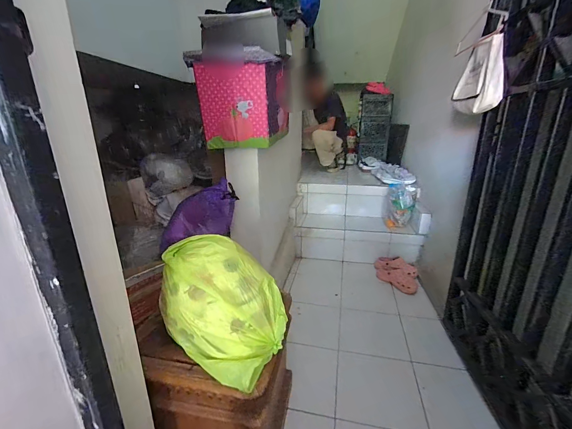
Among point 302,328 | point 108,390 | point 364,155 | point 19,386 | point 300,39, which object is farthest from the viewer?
point 364,155

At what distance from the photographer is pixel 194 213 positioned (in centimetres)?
98.5

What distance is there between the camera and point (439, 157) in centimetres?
138.0

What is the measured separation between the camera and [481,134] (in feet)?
2.73

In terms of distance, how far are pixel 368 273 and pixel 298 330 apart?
1.549ft

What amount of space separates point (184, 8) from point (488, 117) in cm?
135.0

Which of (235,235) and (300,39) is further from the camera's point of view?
(300,39)

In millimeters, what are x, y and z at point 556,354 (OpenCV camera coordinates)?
(547, 283, 558)

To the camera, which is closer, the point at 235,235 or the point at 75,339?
the point at 75,339

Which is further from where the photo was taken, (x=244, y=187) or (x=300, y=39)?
(x=300, y=39)

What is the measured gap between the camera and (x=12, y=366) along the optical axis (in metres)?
0.31

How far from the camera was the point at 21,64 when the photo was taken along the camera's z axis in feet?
0.92

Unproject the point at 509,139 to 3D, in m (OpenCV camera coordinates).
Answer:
(0.579, -0.194, 0.712)

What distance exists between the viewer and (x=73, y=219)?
34.4 centimetres

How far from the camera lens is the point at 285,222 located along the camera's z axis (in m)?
1.46

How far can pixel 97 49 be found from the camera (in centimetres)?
129.6

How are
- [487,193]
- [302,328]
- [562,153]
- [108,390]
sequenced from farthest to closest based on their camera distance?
[302,328], [487,193], [562,153], [108,390]

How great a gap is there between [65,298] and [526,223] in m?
0.89

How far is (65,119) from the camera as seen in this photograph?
0.34 meters

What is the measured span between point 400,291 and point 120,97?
1704mm

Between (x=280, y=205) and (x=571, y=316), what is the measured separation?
107.6 cm

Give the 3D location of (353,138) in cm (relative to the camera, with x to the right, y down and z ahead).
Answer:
(54.3, -61.1, 221.9)

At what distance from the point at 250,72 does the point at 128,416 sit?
955 millimetres
